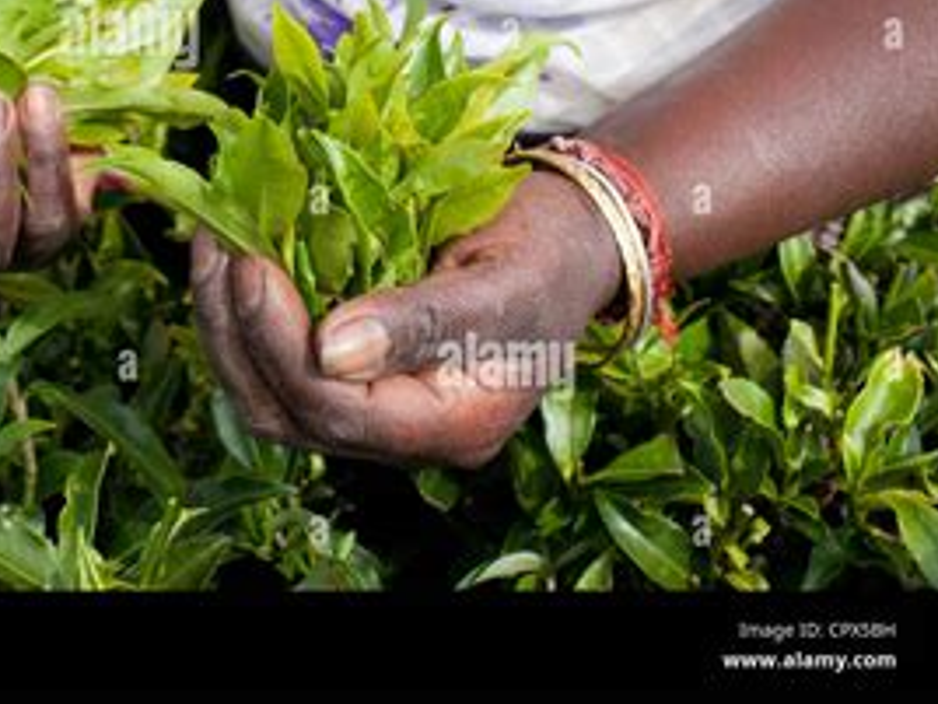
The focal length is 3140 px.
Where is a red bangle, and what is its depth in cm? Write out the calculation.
Position in the image: (638, 215)
Edges: (593, 141), (673, 341)
Size in the image = √((673 - 593)² + (341 - 141)²) = 215 px
True size ≈ 7.8 cm
Depth = focal length × true size / size in the image = 3140 × 7.8 / 215 = 113.9 cm
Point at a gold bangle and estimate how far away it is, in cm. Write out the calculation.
Position in the image: (621, 239)
Edges: (568, 155), (649, 323)
Size in the image = √((649 - 568)² + (323 - 155)²) = 187 px
True size ≈ 6.7 cm
Depth = focal length × true size / size in the image = 3140 × 6.7 / 187 = 112.5 cm
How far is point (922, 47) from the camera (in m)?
1.184
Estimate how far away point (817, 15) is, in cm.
120.2
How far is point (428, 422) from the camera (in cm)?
107.2
